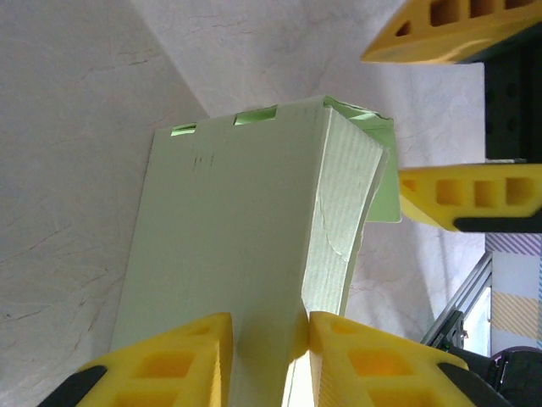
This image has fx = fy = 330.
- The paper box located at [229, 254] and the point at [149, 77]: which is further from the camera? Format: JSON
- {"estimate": "point at [149, 77]"}
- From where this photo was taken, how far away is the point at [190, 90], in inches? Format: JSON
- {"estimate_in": 6.8}
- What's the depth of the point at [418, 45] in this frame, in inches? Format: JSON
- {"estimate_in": 5.1}
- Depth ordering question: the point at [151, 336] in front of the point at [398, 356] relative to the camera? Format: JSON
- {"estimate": false}
